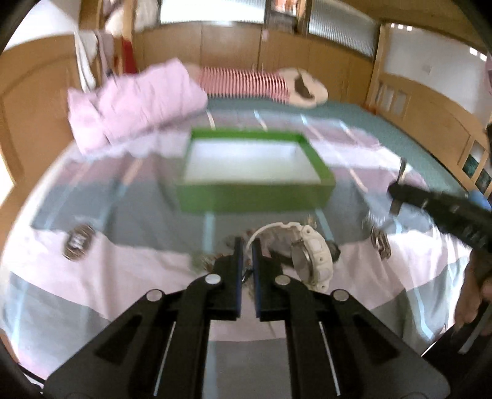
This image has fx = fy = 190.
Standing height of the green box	6 cm.
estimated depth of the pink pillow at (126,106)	49 cm.
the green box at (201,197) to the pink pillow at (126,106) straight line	48 cm.
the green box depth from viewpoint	30 cm.
